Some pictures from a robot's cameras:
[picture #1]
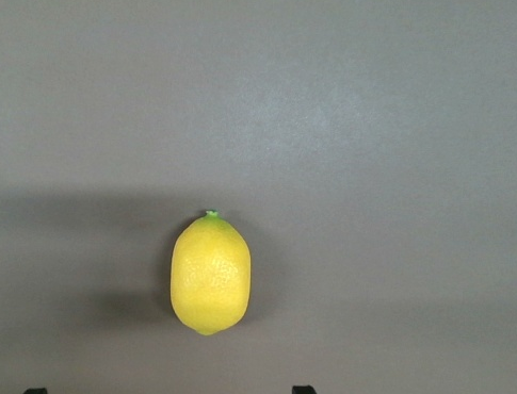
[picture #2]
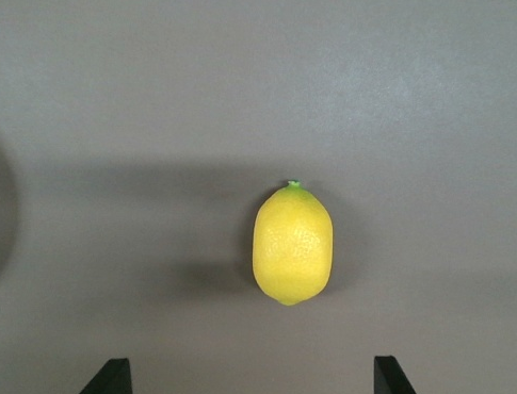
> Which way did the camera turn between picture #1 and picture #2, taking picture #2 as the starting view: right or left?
Right.
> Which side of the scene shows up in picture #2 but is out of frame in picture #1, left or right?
Left.
